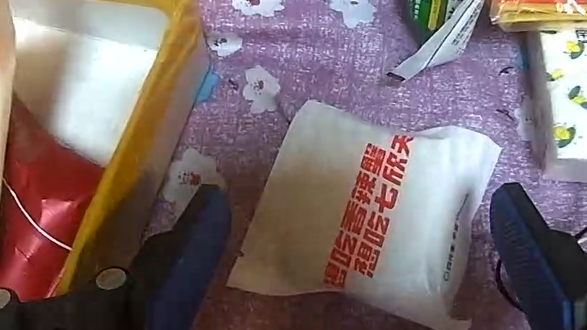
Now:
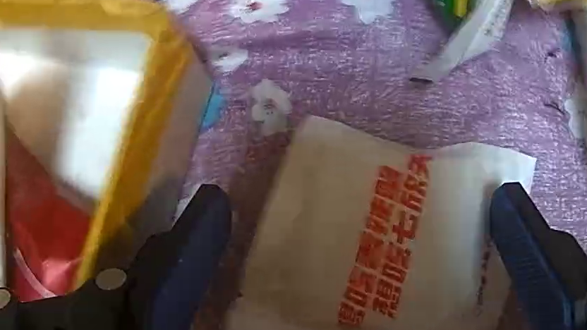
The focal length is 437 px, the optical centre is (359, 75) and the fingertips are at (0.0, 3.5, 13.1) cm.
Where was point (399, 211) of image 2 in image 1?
[381, 184]
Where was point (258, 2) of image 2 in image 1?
out of view
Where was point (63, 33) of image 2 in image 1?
[76, 1]
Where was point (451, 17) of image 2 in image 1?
[423, 29]
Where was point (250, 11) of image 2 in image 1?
[249, 5]
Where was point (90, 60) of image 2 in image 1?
[92, 31]
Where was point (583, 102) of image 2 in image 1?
[531, 111]
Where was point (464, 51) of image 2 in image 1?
[434, 54]
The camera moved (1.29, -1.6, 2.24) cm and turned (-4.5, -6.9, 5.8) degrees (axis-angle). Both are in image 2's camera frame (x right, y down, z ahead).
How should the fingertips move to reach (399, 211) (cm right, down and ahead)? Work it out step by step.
In image 1: (381, 184)
Lens distortion: small
With the camera's turn undone = (381, 184) rotated by (4.5, 6.9, -5.8) degrees = (443, 144)
Parallax in y = 144 - 211 = -67 px
Pixels from centre = 144 - 75 = 69 px
Depth = (focal length * move down - pixels from centre * move ahead) / parallax = (437 * (-1.6) - 69 * 2.24) / (-67) = (-699.2 - 154.56) / (-67) = -853.76 / (-67) = 12.7 cm
Right of the camera ~ 1.2 cm
Down from the camera ~ 4.1 cm
From the fingertips = (right, down, depth) - fingertips = (1.2, 4.1, 12.7) - (0.0, 3.5, 13.1) = (1.2, 0.6, -0.4) cm
If I closed now, would that point be between the fingertips? yes
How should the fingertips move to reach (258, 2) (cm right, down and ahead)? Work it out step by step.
In image 1: out of view, so can't triangulate
Estimated depth ~ 15.9 cm
Right of the camera = (x - centre x) * depth / focal length = (258 - 359) * 15.9 / 437 = -3.7 cm
Down from the camera = (y - centre y) * depth / focal length = (2 - 75) * 15.9 / 437 = -2.7 cm
From the fingertips = (right, down, depth) - fingertips = (-3.7, -2.7, 15.9) - (0.0, 3.5, 13.1) = (-3.7, -6.2, 2.8) cm
If I closed now, would that point be between the fingertips? no
